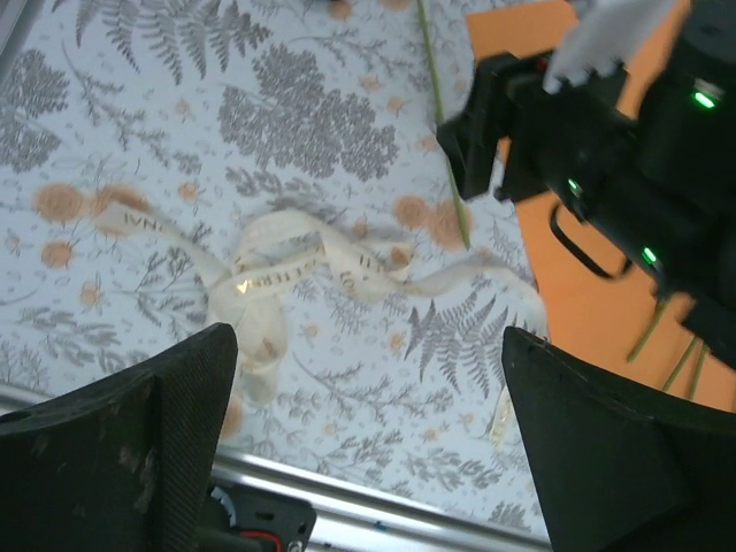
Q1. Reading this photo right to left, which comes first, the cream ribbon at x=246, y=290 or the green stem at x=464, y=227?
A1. The green stem.

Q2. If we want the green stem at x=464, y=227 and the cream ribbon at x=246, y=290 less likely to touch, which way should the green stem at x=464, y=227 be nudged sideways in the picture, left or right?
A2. Right.

